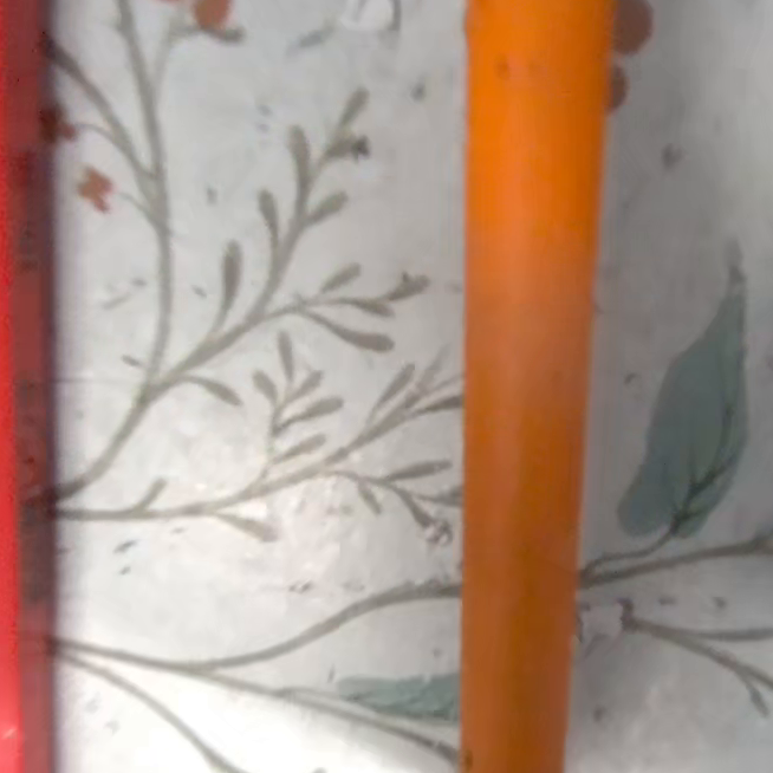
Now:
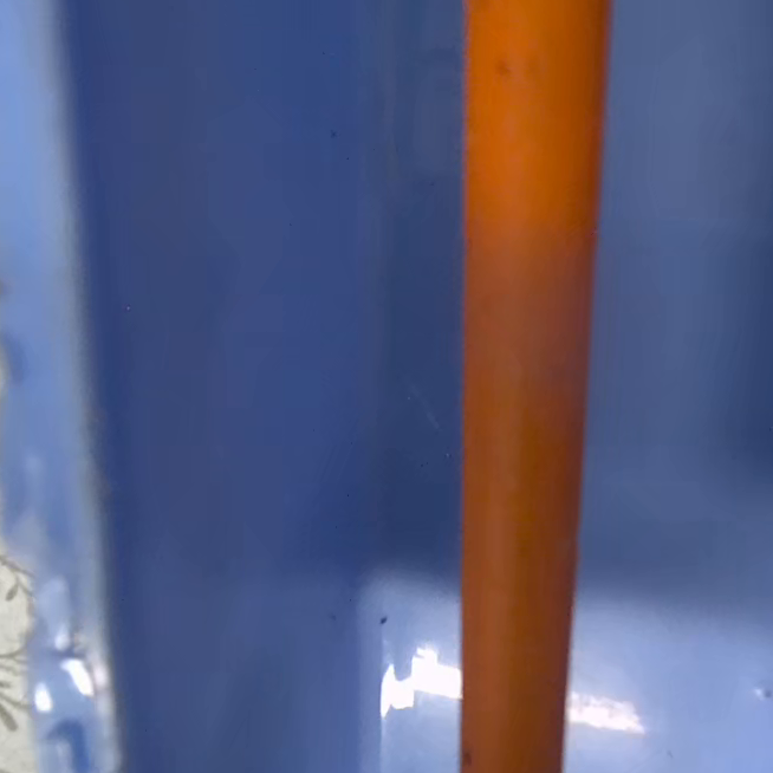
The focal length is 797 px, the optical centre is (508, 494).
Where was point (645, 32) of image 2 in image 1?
out of view
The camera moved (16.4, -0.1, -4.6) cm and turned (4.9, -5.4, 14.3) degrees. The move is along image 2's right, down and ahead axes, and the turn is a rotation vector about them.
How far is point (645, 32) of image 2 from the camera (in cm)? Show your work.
In image 1: out of view, so can't triangulate
Depth by eye ≈ 10.8 cm
